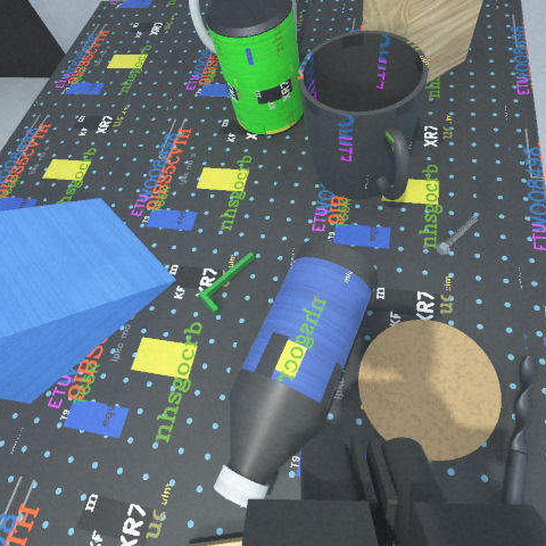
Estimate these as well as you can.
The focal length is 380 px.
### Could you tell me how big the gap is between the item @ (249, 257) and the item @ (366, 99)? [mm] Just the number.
94

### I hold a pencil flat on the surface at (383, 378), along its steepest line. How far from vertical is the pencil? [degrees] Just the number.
90

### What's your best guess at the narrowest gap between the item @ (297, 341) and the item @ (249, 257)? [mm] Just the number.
49

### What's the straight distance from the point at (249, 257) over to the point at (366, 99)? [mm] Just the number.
179

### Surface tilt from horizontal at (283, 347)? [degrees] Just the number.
7

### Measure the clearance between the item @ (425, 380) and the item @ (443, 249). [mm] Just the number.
58

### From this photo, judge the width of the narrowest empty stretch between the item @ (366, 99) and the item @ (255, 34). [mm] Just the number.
38

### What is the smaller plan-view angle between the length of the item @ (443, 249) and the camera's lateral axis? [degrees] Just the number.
40

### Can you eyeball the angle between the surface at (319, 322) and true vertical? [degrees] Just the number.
71

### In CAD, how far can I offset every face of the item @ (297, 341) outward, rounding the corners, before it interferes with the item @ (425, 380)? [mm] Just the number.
17

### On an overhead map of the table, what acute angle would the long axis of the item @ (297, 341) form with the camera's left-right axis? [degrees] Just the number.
65

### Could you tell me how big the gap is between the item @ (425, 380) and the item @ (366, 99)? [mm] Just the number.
96

